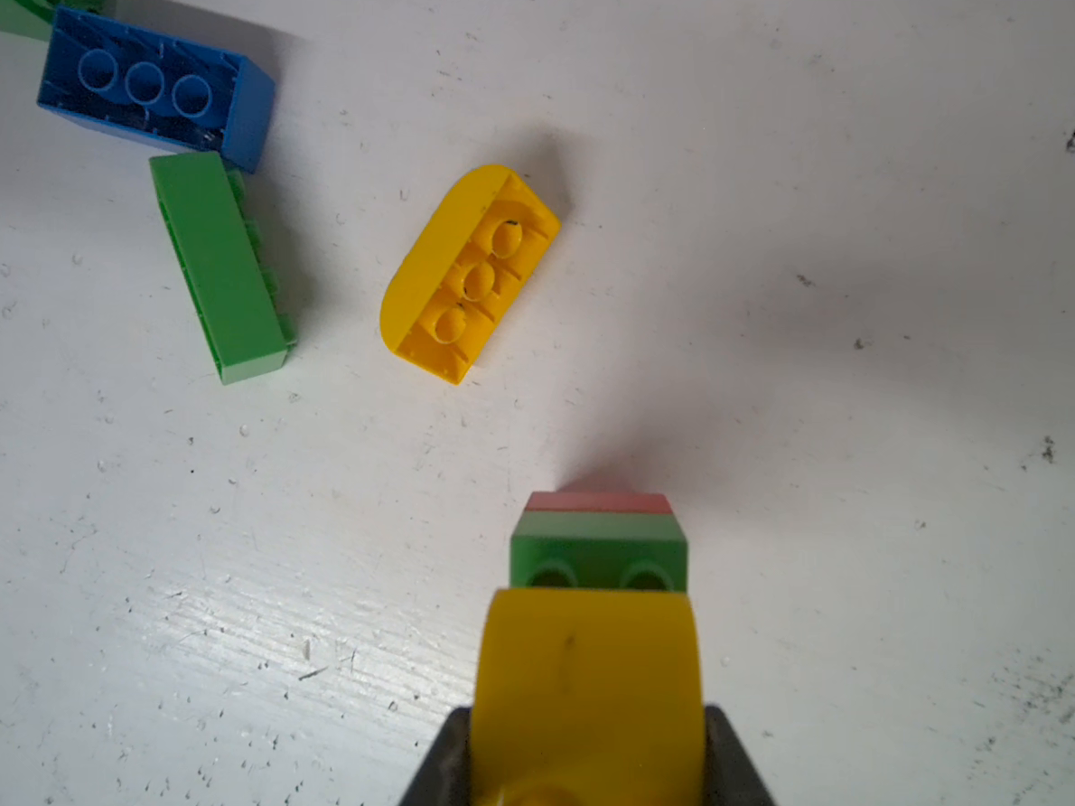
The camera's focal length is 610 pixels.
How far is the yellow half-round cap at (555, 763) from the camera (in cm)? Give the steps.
Real size ~ 3.1 cm
Edge pixels: (471, 763), (704, 763)
Size in the image = 704 - 471 = 233 px
Distance = focal length * real size / size in the image = 610 * 3.1 / 233 = 8.1 cm
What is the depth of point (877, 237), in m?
0.219
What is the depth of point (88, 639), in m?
0.226
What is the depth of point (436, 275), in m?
0.185
